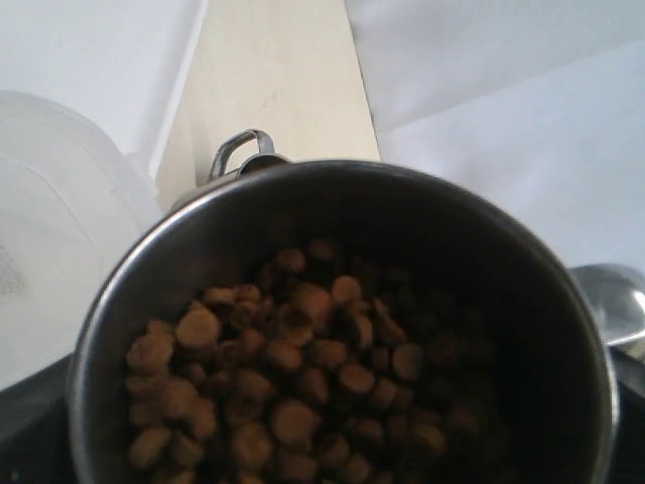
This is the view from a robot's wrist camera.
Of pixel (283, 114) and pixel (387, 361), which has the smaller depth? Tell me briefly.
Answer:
That would be pixel (387, 361).
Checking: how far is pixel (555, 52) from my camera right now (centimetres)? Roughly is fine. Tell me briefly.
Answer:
Looks like 48 centimeters.
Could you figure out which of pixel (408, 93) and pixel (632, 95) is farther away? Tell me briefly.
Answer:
Pixel (408, 93) is further.
